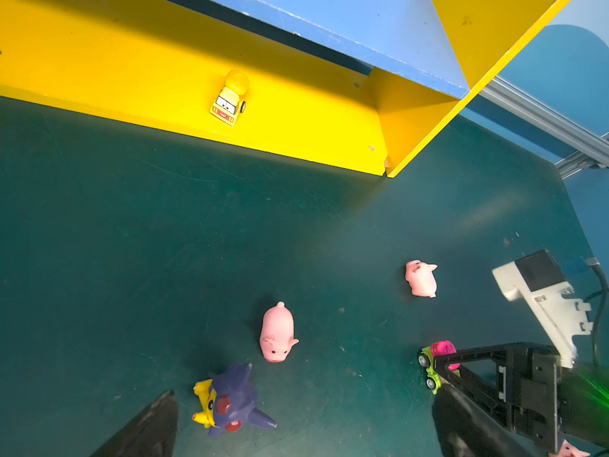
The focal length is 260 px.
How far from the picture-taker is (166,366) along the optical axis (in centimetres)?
19.9

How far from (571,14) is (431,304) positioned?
0.514m

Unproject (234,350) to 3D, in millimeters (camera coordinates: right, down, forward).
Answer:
(-63, 104, 223)

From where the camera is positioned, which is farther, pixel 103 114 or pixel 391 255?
pixel 391 255

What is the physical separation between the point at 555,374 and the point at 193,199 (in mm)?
336

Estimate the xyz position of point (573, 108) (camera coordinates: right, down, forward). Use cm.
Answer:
(56.7, -23.4, 56.6)

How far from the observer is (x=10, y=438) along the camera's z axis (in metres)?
0.153

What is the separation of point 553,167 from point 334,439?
2.688ft

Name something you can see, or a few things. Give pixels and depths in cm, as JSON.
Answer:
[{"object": "purple-hooded figurine", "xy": [230, 403], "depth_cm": 15.9}]

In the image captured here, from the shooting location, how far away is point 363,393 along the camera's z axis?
0.248 meters

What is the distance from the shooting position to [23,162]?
22.6 cm

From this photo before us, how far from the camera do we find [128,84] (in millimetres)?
284

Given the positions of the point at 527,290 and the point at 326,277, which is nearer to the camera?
the point at 527,290

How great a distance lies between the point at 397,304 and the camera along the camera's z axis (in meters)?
0.310

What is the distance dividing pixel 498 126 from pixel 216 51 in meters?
0.611

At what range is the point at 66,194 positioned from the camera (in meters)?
0.227

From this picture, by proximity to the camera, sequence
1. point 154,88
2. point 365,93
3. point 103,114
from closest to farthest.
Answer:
point 103,114 → point 154,88 → point 365,93

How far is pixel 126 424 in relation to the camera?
0.176 metres
